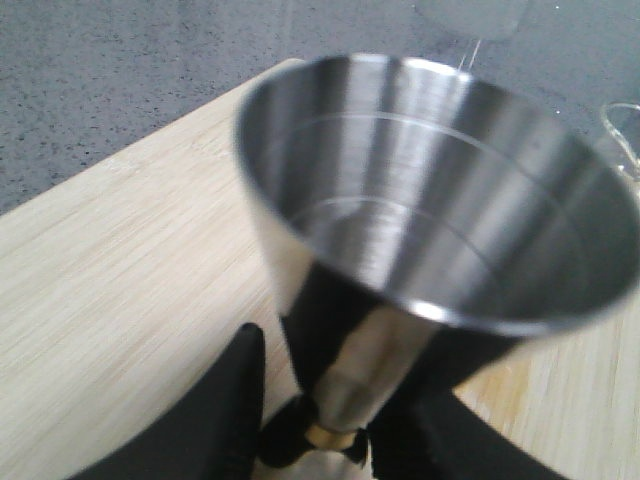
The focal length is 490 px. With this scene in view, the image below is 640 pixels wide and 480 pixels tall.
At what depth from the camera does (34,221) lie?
185mm

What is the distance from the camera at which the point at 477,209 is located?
0.103 m

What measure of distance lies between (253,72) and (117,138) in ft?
0.372

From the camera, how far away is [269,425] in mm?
112

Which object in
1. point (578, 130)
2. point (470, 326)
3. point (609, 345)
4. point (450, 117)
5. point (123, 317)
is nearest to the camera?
point (470, 326)

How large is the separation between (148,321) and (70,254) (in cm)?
4.1

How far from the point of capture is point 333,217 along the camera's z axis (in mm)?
116

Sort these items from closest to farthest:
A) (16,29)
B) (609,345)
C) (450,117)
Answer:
(450,117)
(609,345)
(16,29)

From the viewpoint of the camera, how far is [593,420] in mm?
172

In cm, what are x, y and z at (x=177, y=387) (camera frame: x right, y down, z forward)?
(-4.4, 5.1, 15.1)

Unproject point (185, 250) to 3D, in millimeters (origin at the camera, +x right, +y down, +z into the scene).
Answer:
(-52, 12, 191)

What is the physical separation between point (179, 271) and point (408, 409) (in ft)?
0.403

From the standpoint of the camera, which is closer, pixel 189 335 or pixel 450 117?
pixel 450 117

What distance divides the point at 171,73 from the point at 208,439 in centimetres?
28.7

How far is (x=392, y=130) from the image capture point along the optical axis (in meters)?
0.105

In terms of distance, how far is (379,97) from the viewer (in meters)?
0.102

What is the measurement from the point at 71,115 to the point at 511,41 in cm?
39.5

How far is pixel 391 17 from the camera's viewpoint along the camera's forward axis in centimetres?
45.8

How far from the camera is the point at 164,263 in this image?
7.24 inches

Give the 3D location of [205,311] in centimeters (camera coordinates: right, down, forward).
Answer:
(-4.0, 3.2, 17.3)

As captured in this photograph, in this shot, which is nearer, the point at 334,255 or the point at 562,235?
the point at 562,235

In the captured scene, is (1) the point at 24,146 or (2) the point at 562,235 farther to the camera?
(1) the point at 24,146

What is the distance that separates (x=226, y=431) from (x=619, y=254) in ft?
0.206
